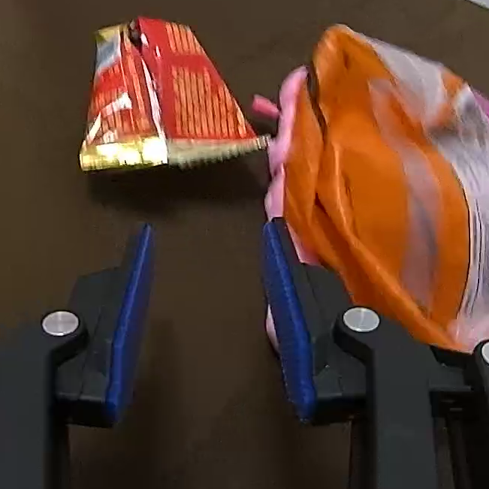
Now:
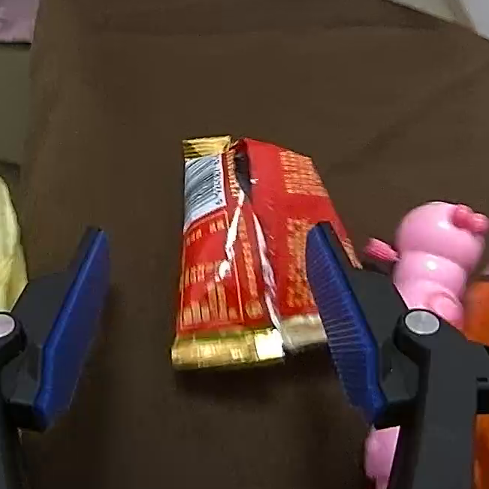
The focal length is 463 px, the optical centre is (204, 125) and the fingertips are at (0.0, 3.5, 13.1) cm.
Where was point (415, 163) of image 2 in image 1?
[305, 54]
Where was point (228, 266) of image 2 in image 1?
[123, 97]
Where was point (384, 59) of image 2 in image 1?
out of view
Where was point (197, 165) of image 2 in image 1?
[105, 44]
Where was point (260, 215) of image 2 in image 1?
[148, 62]
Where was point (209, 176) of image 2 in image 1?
[112, 44]
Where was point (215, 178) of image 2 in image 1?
[115, 42]
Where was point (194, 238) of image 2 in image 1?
[98, 81]
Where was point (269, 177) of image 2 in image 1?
[156, 39]
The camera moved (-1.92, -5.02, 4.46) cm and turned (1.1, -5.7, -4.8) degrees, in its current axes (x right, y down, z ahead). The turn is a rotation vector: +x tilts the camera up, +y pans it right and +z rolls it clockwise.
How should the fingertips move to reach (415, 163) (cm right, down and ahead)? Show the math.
Same point in image 1: (305, 54)
Lens distortion: large, but it has little effect on this depth
Corrected for the turn = (305, 54) rotated by (-1.1, 5.7, 4.8) degrees = (360, 72)
Parallax in y = 72 − 163 = -91 px
Pixels from centre = 72 − 125 = -53 px
Depth = (focal length × move down − pixels from centre × move ahead) / parallax = (463 × (-5.02) − (-53) × 4.46) / (-91) = (-2324.26 − (-236.38)) / (-91) = -2087.88 / (-91) = 22.9 cm
Right of the camera ≈ 11.3 cm
Down from the camera ≈ 2.0 cm
From the fingertips = (right, down, depth) − fingertips = (11.3, 2.0, 22.9) − (0.0, 3.5, 13.1) = (11.3, -1.5, 9.8) cm
Would closing now pinch that exact spot? no
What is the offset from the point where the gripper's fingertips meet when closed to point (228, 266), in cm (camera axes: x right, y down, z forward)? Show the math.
Same point in image 1: (123, 97)
Lens distortion: small
Corrected for the turn = (123, 97) rotated by (-1.1, 5.7, 4.8) degrees = (172, 102)
Parallax in y = 102 − 266 = -164 px
Pixels from centre = 102 − 125 = -23 px
Depth = (focal length × move down − pixels from centre × move ahead) / parallax = (463 × (-5.02) − (-23) × 4.46) / (-164) = (-2324.26 − (-102.58)) / (-164) = -2221.68 / (-164) = 13.5 cm
Right of the camera = (x − centre x) × depth / focal length = (228 − 204) × 13.5 / 463 = 0.7 cm
Down from the camera = (y − centre y) × depth / focal length = (266 − 125) × 13.5 / 463 = 4.1 cm
From the fingertips = (right, down, depth) − fingertips = (0.7, 4.1, 13.5) − (0.0, 3.5, 13.1) = (0.7, 0.6, 0.4) cm
Would closing now pinch that exact spot? yes
